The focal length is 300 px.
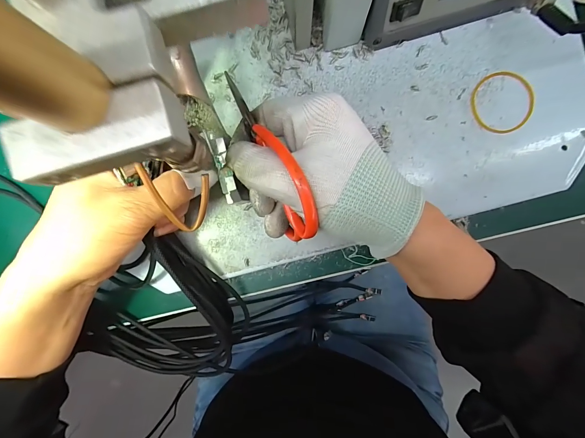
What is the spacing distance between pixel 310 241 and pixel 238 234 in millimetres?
58

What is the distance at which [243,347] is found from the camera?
1.451ft

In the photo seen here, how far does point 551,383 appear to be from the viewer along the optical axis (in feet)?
0.602

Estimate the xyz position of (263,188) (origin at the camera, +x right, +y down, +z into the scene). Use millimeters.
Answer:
(-17, -17, 172)

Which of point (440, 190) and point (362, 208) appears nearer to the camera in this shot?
point (362, 208)

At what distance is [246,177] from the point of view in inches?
6.75

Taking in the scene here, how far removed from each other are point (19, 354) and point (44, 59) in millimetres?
205

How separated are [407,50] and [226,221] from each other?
19.5 cm

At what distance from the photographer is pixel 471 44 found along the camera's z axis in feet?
0.763

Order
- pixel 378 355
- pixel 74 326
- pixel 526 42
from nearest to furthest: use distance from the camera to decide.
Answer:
pixel 74 326
pixel 526 42
pixel 378 355

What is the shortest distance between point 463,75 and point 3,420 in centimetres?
39.5

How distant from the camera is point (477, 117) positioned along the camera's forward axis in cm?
23.3

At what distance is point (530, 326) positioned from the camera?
180 mm

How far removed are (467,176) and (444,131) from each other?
0.040 meters

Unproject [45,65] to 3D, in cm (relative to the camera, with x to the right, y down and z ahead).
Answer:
(-4.8, -3.0, 5.9)

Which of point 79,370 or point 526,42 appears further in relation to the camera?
point 79,370

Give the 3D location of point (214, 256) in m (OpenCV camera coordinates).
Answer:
(-0.064, 0.030, 0.246)

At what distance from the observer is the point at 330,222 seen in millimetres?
168

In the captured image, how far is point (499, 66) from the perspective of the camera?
23.1cm

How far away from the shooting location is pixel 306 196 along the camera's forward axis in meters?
0.162

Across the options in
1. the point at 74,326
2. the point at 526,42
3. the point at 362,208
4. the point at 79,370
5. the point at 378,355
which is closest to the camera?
the point at 362,208

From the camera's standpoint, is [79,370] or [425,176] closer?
[425,176]

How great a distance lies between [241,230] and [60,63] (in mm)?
187
